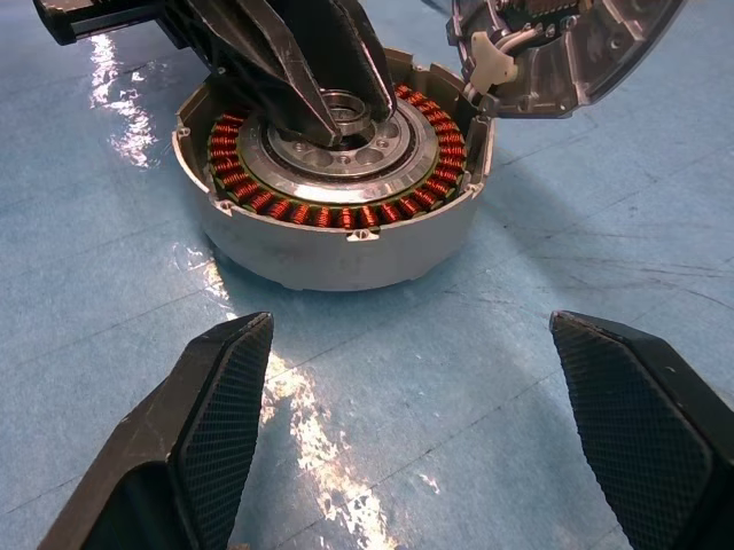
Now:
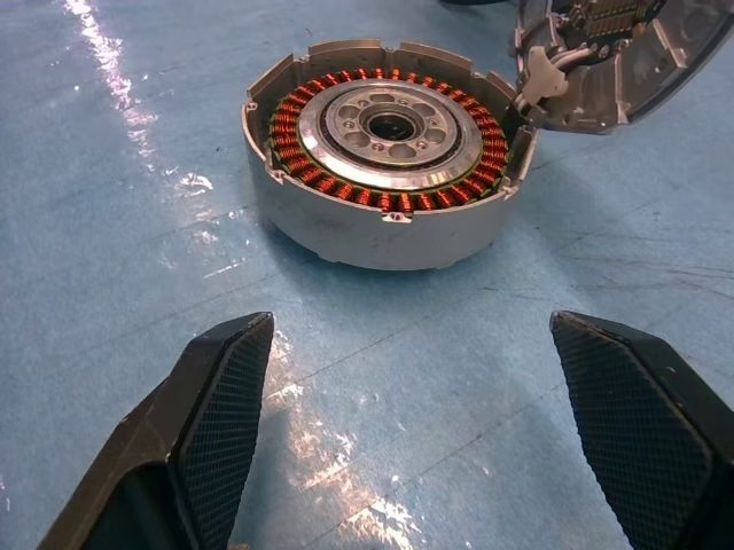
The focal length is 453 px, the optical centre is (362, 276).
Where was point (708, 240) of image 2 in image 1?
[686, 236]
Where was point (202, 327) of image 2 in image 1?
[145, 337]
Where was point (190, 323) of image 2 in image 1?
[134, 334]
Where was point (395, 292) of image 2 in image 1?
[349, 298]
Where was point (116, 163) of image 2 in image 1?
[69, 167]
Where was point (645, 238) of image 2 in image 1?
[619, 235]
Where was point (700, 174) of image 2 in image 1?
[680, 166]
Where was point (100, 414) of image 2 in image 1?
[31, 432]
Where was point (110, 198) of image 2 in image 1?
[60, 204]
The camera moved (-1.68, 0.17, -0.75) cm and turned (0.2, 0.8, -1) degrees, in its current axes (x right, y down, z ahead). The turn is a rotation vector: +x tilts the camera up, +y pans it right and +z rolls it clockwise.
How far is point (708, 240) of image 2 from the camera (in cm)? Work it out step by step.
Same point in image 1: (686, 236)
Lens distortion: small
With the camera's turn undone = (686, 236) rotated by (-0.2, -0.8, 1) degrees = (677, 244)
Disparity in x = 677 - 708 = -31 px
Pixels from centre = 677 - 362 = 315 px
Depth = (focal length · move right - pixels from centre · move ahead) / disparity = (453 · (-1.68) - 315 · (-0.75)) / (-31) = (-761.04 - (-236.25)) / (-31) = -524.79 / (-31) = 16.9 cm
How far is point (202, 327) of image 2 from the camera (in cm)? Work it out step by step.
Same point in image 1: (145, 337)
Lens distortion: small
With the camera's turn undone = (145, 337) rotated by (-0.2, -0.8, 1) degrees = (136, 335)
Disparity in x = 136 - 202 = -66 px
Pixels from centre = 136 - 362 = -226 px
Depth = (focal length · move right - pixels from centre · move ahead) / disparity = (453 · (-1.68) - (-226) · (-0.75)) / (-66) = (-761.04 - 169.5) / (-66) = -930.54 / (-66) = 14.1 cm
